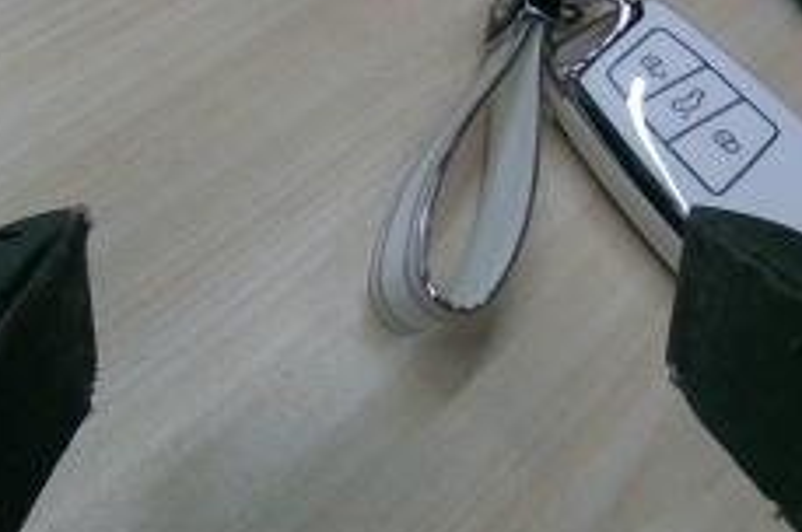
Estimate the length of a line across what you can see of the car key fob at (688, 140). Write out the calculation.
Real size ≈ 4.0 cm
Edges: (621, 208), (752, 77)
Size in pixels = √((752 - 621)² + (208 - 77)²) = 185 px
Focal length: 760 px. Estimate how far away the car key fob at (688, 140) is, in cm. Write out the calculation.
Depth = focal length × real size / size in pixels = 760 × 4.0 / 185 = 16.4 cm
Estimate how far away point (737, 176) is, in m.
0.145
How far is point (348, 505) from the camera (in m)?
0.126
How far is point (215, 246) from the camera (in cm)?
15.2
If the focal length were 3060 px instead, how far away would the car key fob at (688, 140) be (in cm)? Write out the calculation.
Depth = focal length × real size / size in pixels = 3060 × 4.0 / 185 = 66.2 cm
